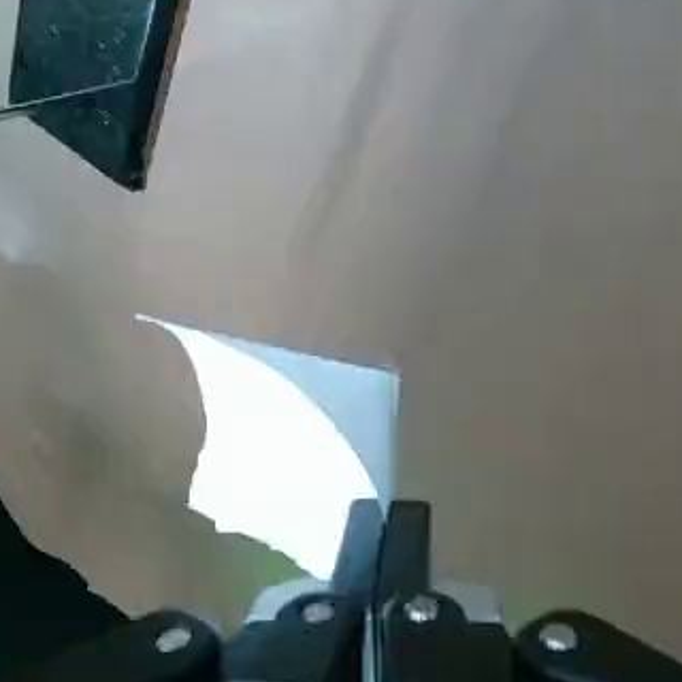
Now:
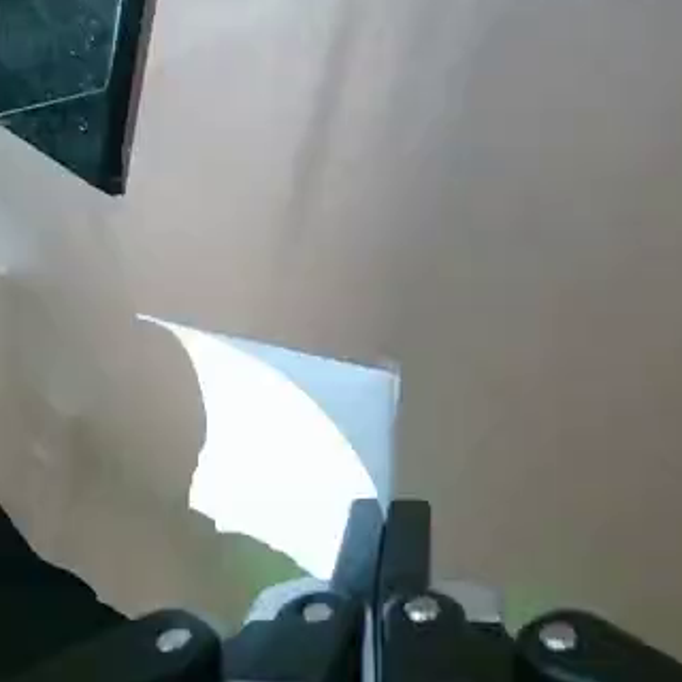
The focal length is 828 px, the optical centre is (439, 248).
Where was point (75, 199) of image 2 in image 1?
[92, 191]
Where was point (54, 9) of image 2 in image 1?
[84, 0]
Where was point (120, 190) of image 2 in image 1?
[140, 186]
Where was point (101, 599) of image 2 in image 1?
[92, 590]
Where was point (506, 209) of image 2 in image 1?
[537, 233]
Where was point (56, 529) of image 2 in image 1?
[50, 518]
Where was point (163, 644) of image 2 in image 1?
on the gripper
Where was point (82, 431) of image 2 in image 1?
[83, 423]
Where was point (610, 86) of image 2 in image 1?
[654, 117]
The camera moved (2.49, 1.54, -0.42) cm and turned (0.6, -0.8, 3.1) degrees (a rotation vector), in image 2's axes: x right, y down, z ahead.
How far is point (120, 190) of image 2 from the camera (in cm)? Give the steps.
Match in image 1: (140, 186)
Lens distortion: small
With the camera's turn undone = (140, 186) rotated by (-0.6, 0.8, -3.1) degrees = (151, 211)
Disparity in x = 151 - 120 = 31 px
Pixels from centre = 151 - 439 = -288 px
Depth = (focal length × move right - pixels from centre × move ahead) / disparity = (828 × 2.49 - (-288) × (-0.42)) / 31 = (2061.72 - 120.96) / 31 = 1940.76 / 31 = 62.6 cm
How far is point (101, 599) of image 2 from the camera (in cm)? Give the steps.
Match in image 1: (92, 590)
Lens distortion: small
With the camera's turn undone = (92, 590) rotated by (-0.6, 0.8, -3.1) degrees = (123, 616)
Disparity in x = 123 - 101 = 22 px
Pixels from centre = 123 - 439 = -316 px
Depth = (focal length × move right - pixels from centre × move ahead) / disparity = (828 × 2.49 - (-316) × (-0.42)) / 22 = (2061.72 - 132.72) / 22 = 1929 / 22 = 87.7 cm
